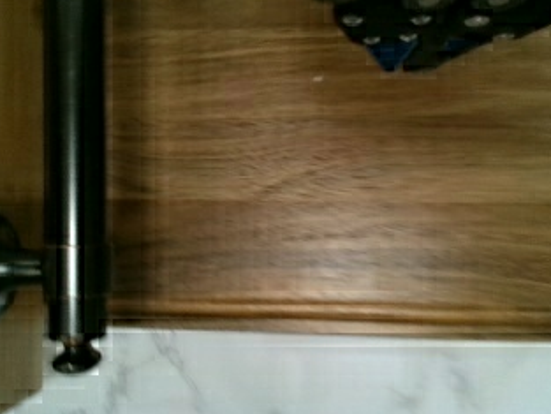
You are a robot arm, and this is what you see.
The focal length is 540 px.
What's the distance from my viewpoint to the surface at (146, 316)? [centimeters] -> 28.3 cm
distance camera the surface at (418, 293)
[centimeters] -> 26.5 cm
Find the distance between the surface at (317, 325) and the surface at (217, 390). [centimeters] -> 6.6 cm
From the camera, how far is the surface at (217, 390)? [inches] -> 11.4 in
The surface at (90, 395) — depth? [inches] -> 11.8 in
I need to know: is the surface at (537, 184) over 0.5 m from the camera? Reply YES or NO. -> NO
